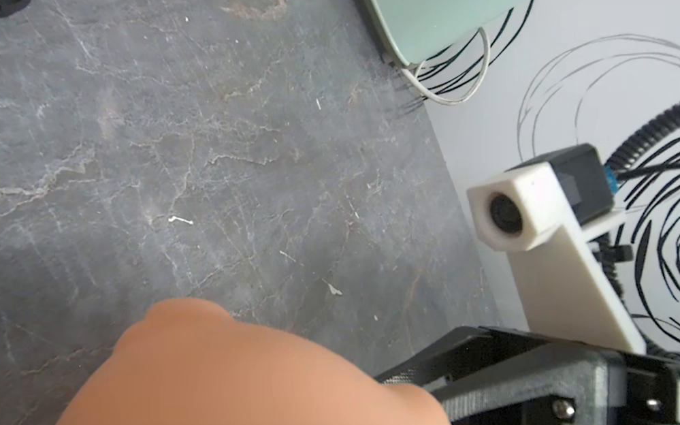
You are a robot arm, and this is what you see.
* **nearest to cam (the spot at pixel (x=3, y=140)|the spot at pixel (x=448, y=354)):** the spot at pixel (x=3, y=140)
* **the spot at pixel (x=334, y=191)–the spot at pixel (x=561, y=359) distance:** 0.194 m
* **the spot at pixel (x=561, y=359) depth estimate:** 0.203 m
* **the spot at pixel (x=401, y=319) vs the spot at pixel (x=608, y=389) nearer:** the spot at pixel (x=608, y=389)
